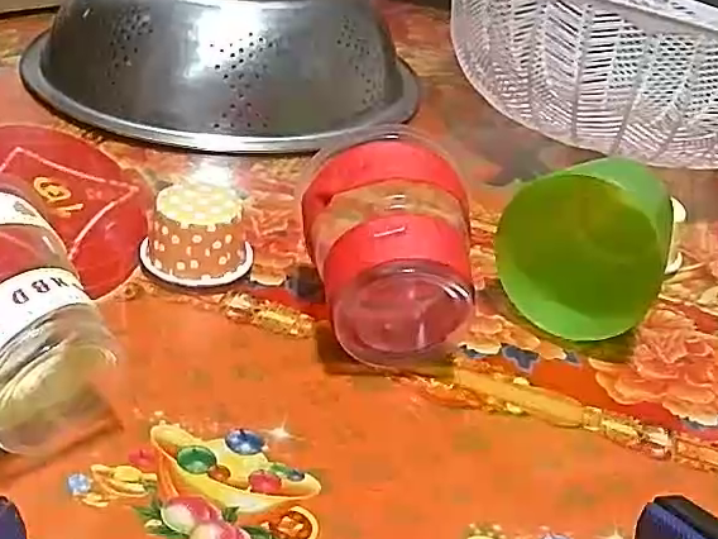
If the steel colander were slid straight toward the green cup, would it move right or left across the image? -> Right.
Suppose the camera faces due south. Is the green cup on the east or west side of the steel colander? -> West.
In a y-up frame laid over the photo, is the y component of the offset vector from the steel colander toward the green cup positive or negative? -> Negative.
